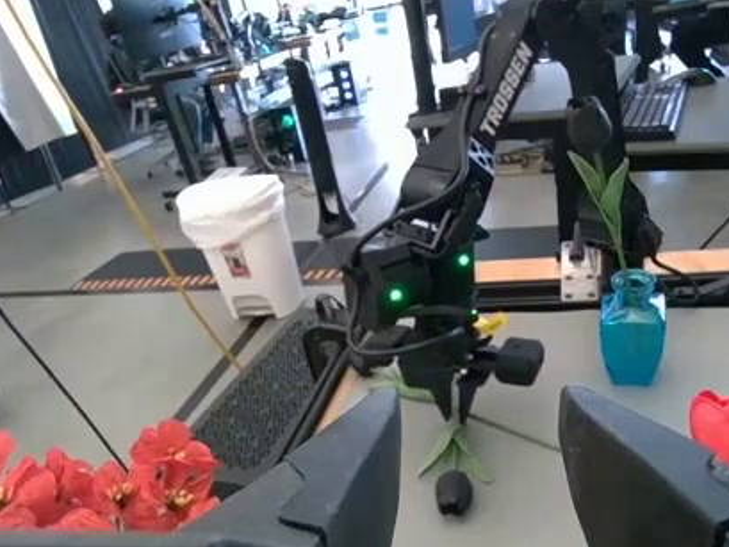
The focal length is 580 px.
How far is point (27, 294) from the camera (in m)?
3.320
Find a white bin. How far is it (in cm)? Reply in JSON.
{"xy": [232, 209], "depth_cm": 232.5}
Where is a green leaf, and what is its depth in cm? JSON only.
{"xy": [592, 180], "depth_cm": 68.0}
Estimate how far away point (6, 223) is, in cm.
464.8
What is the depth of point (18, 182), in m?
4.733
